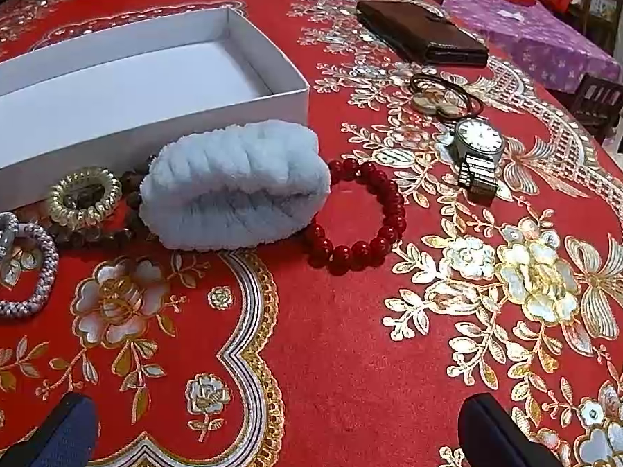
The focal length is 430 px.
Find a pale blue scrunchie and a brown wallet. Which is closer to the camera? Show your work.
Pale blue scrunchie: pixel (234, 189), depth ≈ 16.9 cm
Brown wallet: pixel (420, 33), depth ≈ 34.9 cm
Compare the depths: 16.9 < 34.9
Closer: pale blue scrunchie
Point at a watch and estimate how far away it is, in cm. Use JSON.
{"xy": [475, 151], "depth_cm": 23.3}
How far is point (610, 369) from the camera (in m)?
0.149
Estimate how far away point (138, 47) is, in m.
0.351
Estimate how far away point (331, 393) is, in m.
0.152
